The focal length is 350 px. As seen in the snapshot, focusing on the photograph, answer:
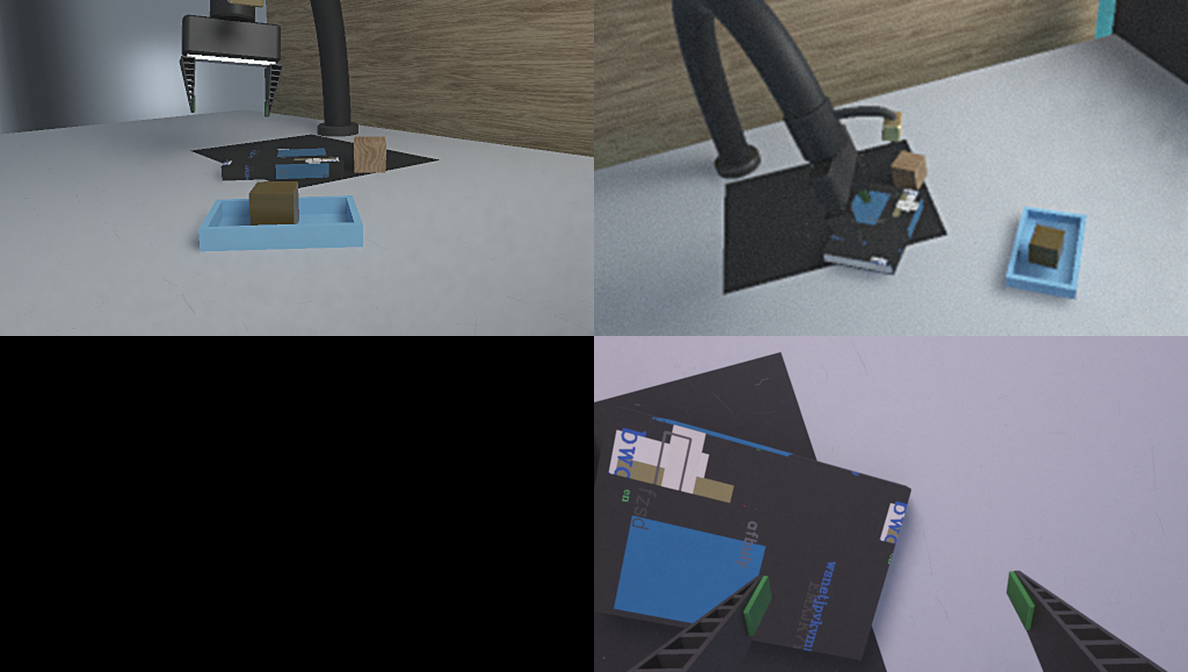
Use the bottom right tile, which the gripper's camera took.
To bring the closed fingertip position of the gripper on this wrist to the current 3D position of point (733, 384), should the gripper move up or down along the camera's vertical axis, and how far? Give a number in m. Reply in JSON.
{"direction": "up", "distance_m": 0.107}

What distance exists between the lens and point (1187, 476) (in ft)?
0.867

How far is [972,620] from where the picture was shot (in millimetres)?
259

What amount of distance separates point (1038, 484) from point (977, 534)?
2.18 inches

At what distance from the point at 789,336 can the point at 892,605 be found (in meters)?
0.189

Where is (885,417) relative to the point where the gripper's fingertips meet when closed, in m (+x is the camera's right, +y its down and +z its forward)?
(-0.003, -0.091, 0.076)

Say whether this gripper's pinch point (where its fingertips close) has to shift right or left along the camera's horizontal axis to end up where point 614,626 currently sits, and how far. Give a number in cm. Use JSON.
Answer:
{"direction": "left", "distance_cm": 17.8}

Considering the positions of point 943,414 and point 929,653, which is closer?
point 943,414

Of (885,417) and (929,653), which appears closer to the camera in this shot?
(885,417)

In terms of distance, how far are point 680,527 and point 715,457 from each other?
0.046 m

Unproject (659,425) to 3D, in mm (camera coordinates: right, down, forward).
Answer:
(-127, -43, 191)

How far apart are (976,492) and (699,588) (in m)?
0.188

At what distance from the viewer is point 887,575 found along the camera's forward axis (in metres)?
0.245

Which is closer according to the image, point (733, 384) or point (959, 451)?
point (733, 384)

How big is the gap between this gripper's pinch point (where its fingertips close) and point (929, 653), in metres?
0.136

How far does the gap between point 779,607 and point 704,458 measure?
99mm

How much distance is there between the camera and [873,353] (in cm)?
22.0

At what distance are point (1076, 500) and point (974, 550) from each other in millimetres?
85

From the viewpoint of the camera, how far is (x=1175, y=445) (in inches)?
10.18

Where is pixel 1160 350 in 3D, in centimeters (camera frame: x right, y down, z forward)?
(19.0, -10.9, 24.5)

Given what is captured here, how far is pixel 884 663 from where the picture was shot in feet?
0.836

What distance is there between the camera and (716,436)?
19.6 cm

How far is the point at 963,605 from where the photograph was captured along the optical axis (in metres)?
0.257

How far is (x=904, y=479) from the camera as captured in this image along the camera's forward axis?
23.5 cm

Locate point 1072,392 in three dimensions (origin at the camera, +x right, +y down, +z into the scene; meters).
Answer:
(0.126, -0.077, 0.241)
